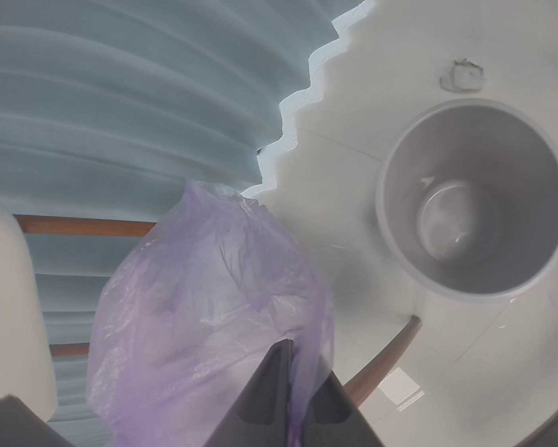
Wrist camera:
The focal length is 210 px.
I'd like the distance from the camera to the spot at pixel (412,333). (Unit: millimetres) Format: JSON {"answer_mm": 293}
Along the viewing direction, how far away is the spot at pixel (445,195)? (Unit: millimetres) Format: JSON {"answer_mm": 358}
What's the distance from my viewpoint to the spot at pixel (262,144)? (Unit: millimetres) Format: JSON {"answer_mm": 773}
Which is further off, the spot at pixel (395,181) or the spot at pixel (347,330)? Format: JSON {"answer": "spot at pixel (347,330)"}
